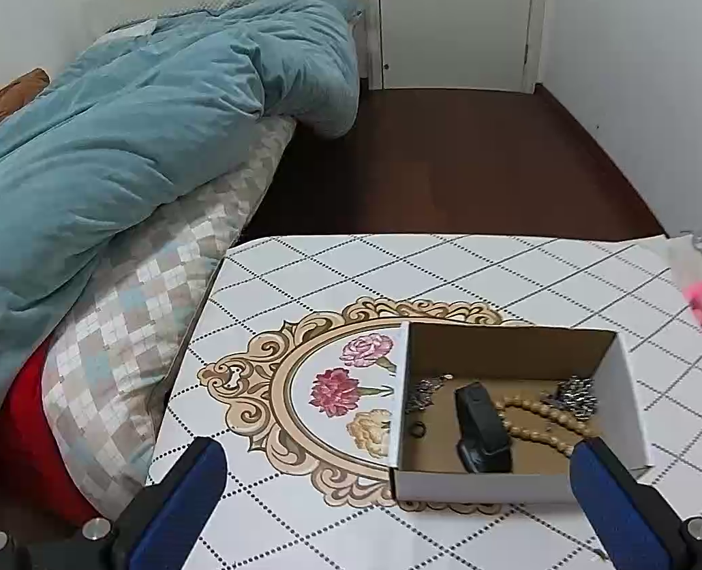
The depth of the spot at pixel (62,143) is 39.4 cm.
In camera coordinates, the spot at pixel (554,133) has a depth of 169.8 cm.
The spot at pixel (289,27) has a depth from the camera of 112.6 cm.
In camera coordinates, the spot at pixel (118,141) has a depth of 42.8 cm.
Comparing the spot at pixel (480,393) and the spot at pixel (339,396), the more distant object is the spot at pixel (339,396).
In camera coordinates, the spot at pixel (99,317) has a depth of 39.8 cm.
